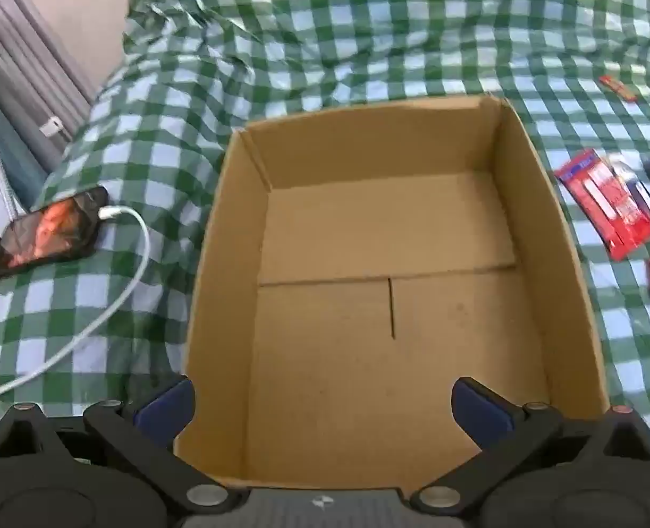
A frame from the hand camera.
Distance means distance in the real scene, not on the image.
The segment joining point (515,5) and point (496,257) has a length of 44.3 cm.
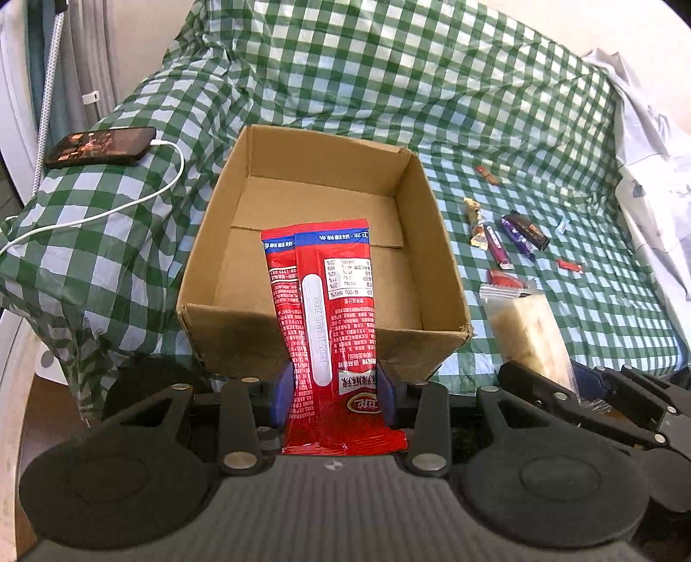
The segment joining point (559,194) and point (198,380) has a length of 100.9 cm.
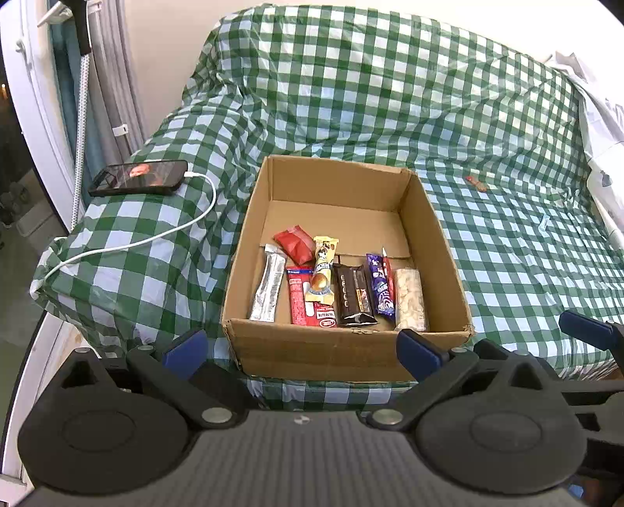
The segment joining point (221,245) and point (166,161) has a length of 18.3 cm.
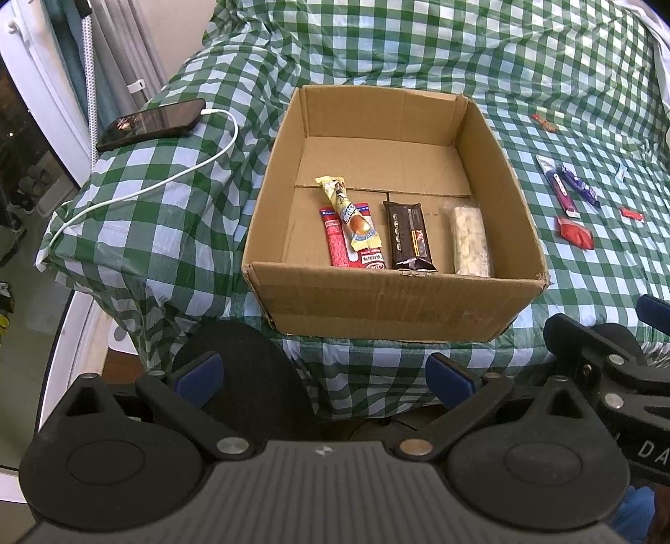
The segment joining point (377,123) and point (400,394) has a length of 43.7 cm.
